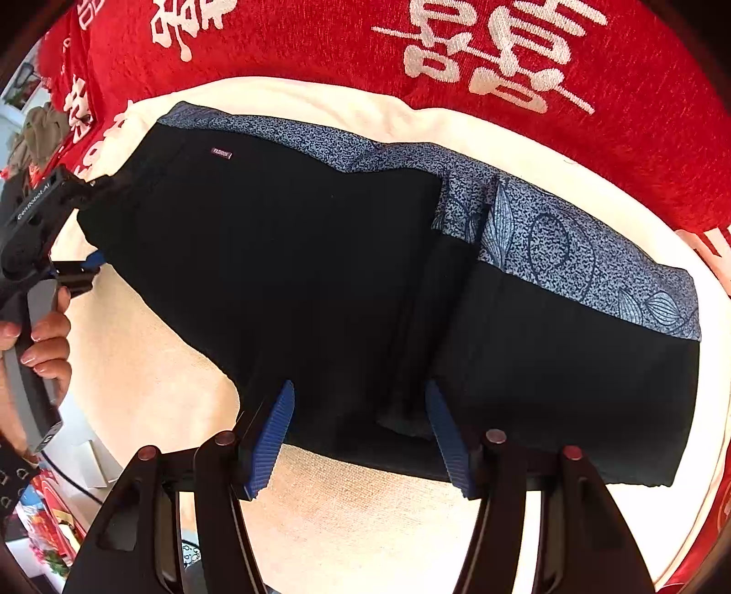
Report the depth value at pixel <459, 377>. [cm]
12cm, roughly.
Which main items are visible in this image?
Black garment, red patterned fabric, cream surface, two grippers, a hand.
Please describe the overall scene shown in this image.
A black garment with a patterned blue-grey band lies on a cream-coloured surface, with red fabric bearing pale Chinese characters behind it. The jaws of a gripper with blue pads extend from the bottom of the view. At the left, a person's hand holds a second gripper near one end of the garment.
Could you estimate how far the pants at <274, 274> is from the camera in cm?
The depth is 17cm.
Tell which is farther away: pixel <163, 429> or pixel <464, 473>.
Pixel <163, 429> is deeper.
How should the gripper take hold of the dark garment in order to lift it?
Pinch a fabric edge gently and lift slowly.
